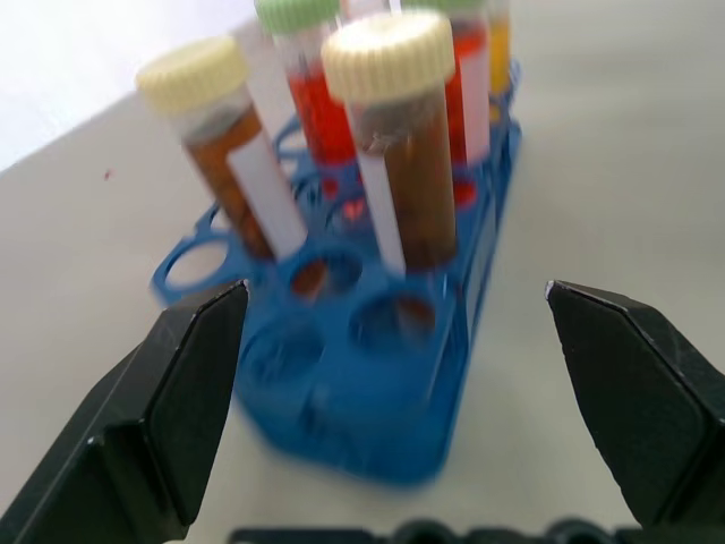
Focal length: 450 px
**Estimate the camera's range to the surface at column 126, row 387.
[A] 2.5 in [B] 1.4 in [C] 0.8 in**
[A]

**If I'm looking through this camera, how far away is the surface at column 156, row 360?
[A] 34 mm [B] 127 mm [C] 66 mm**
[C]

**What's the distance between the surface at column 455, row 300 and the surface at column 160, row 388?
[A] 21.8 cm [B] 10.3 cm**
[B]

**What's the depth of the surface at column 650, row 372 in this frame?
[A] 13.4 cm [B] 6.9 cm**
[B]

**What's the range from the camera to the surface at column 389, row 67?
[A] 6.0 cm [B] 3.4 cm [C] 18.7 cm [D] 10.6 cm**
[D]

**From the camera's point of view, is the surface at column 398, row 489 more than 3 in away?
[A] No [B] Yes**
[B]

